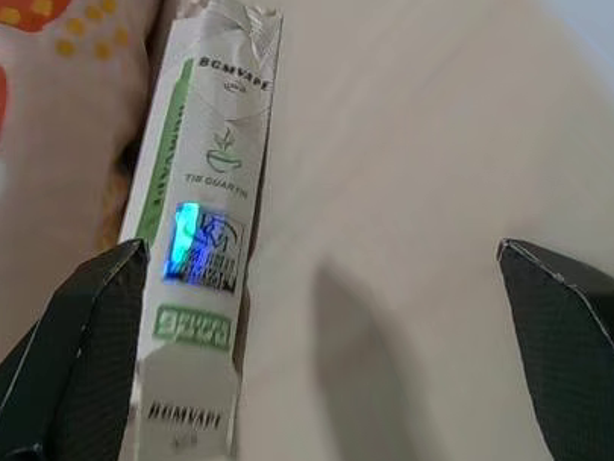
(1) I want to know how far the small box at (199, 325) is from the camera.
Solution: In this image, the depth of the small box at (199, 325) is roughly 7.2 in.
(2) I want to know how far pixel (405, 12) is from the camera.
Solution: In this image, the depth of pixel (405, 12) is roughly 6.4 in.
(3) I want to know how far pixel (413, 231) is from the camera.
Solution: In this image, the depth of pixel (413, 231) is roughly 5.4 in.
(4) I want to know how far pixel (357, 390) is from the camera.
Solution: In this image, the depth of pixel (357, 390) is roughly 5.4 in.
(5) I want to know how far pixel (423, 329) is from the camera.
Solution: In this image, the depth of pixel (423, 329) is roughly 5.0 in.
(6) I want to know how far pixel (208, 32) is from the camera.
Solution: In this image, the depth of pixel (208, 32) is roughly 9.0 in.
